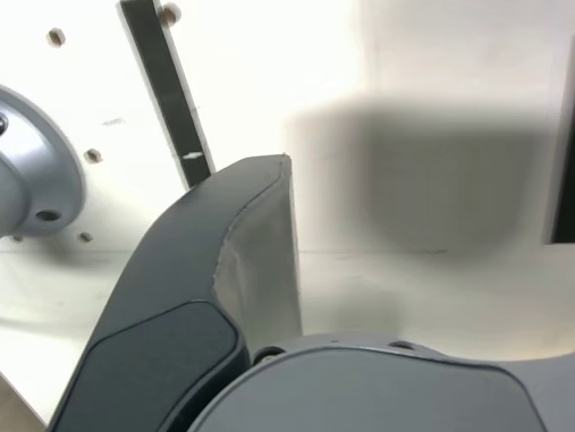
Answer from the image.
| distance from camera to the spot at pixel x=386, y=1 (cm) | 17.4 |
| the spot at pixel x=165, y=168 camera distance (cm) | 24.7 |
| estimated depth of the spot at pixel x=1, y=67 (cm) | 22.9 |
| the spot at pixel x=128, y=67 camera distance (cm) | 21.4 |
| estimated depth of the spot at pixel x=140, y=220 (cm) | 27.6 |
| nearer item, the spot at pixel x=70, y=102 vs the spot at pixel x=195, y=387 | spot at pixel x=195, y=387 |
| the spot at pixel x=140, y=220 to the spot at pixel x=128, y=67 dist (cm) | 9.9 |
